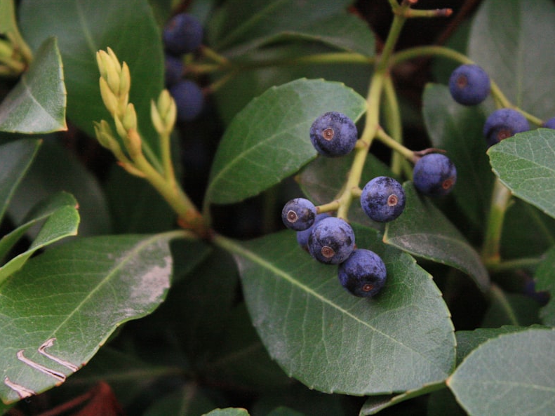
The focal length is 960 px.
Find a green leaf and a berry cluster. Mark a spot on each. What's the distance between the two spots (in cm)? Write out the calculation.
Green leaf: pixel (345, 319), depth ≈ 19.5 cm
Berry cluster: pixel (500, 118), depth ≈ 21.8 cm
Offset in the image plane ≈ 5.5 cm
Depth offset = 21.8 − 19.5 = 2.3 cm
Distance = √(offset in the image plane² + depth offset²) = √(5.5² + 2.3²) = 6.0 cm
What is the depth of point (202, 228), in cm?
23.4
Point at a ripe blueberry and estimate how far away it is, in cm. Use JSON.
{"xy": [333, 134], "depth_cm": 19.5}
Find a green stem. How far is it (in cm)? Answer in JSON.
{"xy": [495, 224], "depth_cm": 22.5}
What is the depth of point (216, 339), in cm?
25.7
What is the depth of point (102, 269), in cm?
20.9
